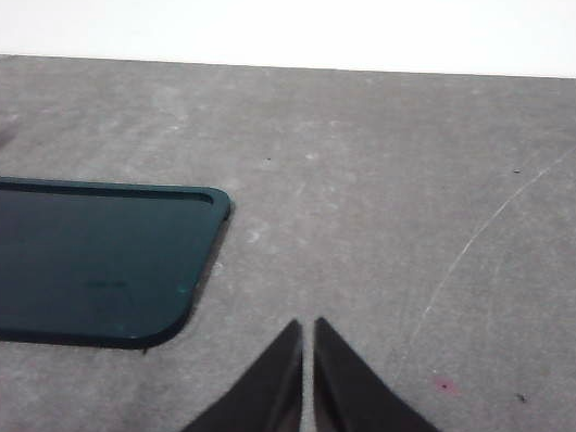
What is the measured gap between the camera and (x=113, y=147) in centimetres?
48.0

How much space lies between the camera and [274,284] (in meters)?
0.31

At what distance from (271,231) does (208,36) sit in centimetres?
41.5

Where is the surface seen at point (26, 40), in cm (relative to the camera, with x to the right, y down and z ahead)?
(-37.0, -24.9, 71.1)

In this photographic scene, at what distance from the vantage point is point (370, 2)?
2.044 feet

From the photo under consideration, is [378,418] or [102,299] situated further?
[102,299]

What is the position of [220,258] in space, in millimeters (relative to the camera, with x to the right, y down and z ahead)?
(-46, 29, 335)

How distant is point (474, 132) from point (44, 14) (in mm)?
590

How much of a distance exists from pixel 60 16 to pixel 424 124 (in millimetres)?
516

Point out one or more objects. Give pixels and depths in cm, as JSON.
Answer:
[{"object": "black tray", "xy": [70, 257], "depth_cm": 33.2}]

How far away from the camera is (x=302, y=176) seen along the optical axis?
430 mm

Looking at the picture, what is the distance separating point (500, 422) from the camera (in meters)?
0.23

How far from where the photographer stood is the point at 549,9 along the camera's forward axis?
598 millimetres

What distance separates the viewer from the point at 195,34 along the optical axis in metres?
0.67

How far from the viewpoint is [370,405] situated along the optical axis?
0.08 meters

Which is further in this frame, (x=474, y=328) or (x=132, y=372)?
(x=474, y=328)

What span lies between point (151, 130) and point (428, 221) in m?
0.30

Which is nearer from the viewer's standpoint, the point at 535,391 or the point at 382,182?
the point at 535,391
